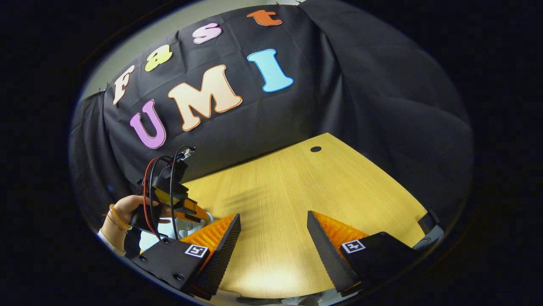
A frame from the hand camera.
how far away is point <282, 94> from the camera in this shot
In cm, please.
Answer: 67.6cm
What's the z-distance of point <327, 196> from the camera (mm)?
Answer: 403mm
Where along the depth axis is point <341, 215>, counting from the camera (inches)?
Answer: 12.4in
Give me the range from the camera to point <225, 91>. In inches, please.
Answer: 24.5in
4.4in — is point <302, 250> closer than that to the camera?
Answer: no
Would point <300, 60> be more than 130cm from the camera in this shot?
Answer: no
